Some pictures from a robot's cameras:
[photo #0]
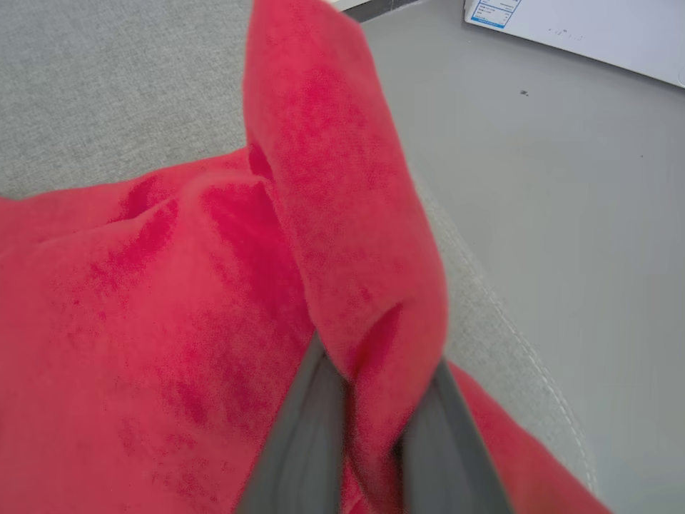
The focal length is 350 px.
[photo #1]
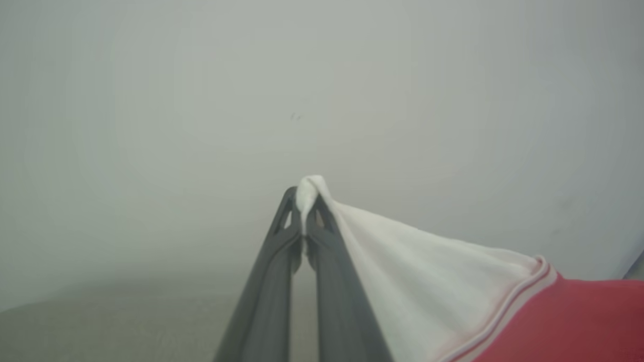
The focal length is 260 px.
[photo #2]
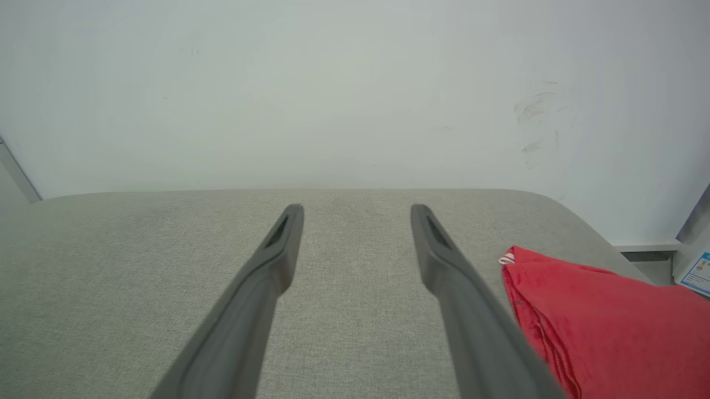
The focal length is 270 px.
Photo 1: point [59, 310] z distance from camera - 0.314 m
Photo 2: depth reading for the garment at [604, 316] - 0.226 m
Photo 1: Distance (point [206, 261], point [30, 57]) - 0.456 m
